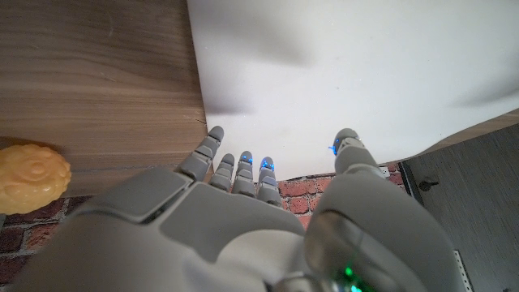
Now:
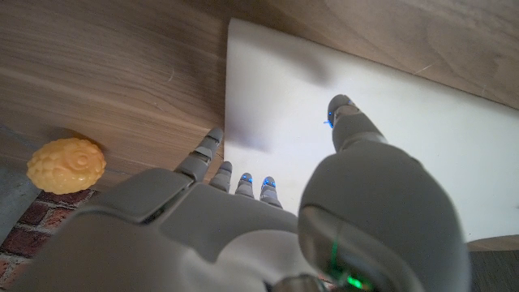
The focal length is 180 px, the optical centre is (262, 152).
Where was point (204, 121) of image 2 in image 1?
[171, 82]
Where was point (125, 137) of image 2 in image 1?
[80, 128]
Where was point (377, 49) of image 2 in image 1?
out of view
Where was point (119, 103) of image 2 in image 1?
[54, 85]
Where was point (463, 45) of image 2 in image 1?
out of view
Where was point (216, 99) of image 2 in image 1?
[179, 49]
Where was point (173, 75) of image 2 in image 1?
[113, 25]
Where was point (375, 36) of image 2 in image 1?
out of view
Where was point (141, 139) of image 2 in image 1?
[101, 125]
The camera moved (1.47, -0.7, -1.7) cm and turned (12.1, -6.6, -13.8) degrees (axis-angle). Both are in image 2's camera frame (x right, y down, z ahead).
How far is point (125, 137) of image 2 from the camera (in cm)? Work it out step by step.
Match in image 1: (80, 128)
Lens distortion: small
Corrected for the turn = (80, 128) rotated by (-12.1, 6.6, 13.8) degrees = (127, 131)
Disparity in y = 131 − 137 = -6 px, too small to triangulate
Estimated depth ≈ 29.1 cm
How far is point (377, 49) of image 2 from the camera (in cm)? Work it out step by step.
Match in image 1: out of view, so can't triangulate
Estimated depth ≈ 13.4 cm
